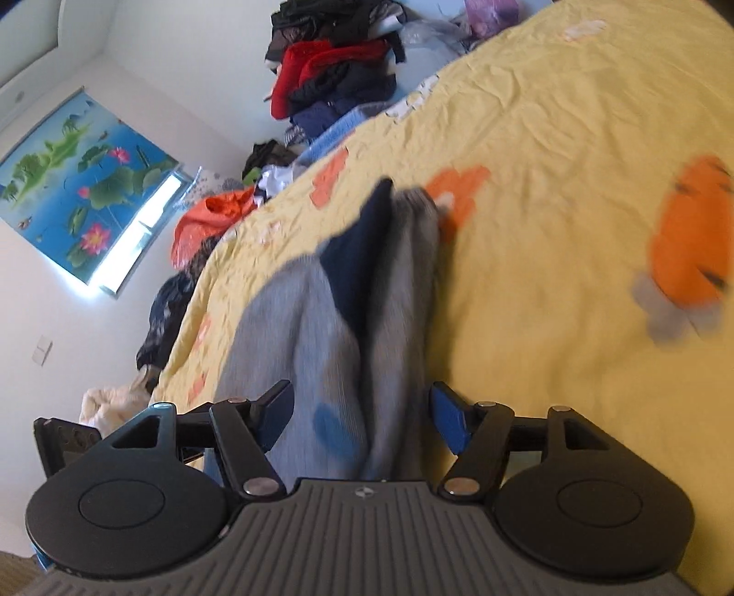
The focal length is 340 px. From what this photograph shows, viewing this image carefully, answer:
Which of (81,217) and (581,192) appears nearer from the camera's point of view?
(581,192)

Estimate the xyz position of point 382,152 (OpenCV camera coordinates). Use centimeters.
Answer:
(2.5, -20.2, 41.4)

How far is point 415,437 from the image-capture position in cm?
14.7

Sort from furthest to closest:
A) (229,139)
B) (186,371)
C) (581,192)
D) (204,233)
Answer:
1. (229,139)
2. (204,233)
3. (186,371)
4. (581,192)

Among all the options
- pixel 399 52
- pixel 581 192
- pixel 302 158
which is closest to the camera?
pixel 581 192

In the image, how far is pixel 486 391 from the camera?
14.2 centimetres

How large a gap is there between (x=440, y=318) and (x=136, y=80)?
3390mm

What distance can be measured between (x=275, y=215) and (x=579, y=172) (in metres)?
0.590

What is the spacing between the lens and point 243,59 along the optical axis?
189.5cm

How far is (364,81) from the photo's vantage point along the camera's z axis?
4.283 feet

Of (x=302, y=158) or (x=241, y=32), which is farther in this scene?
(x=241, y=32)

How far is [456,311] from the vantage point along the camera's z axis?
183mm

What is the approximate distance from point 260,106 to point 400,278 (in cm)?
271.1

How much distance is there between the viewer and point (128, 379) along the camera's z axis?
5.748 ft

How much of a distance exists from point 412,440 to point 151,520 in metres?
0.122

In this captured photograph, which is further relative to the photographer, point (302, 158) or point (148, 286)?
point (148, 286)

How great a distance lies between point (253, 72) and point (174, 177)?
1000 mm

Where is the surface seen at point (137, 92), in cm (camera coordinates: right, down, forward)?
(-193.5, -185.2, 202.4)

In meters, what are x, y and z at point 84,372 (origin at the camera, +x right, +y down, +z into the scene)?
(-1.707, 0.398, 1.554)

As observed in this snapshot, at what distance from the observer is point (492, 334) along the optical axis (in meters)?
0.156

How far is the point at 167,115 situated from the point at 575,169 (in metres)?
3.137

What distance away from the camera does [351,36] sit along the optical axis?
127.6 centimetres

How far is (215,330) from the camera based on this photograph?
1.836 ft
